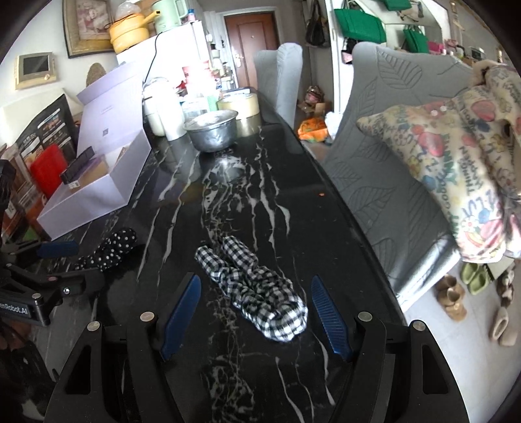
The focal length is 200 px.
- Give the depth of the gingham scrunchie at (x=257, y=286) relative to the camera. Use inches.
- 4.9 in
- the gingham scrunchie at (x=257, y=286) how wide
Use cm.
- 3.5 cm
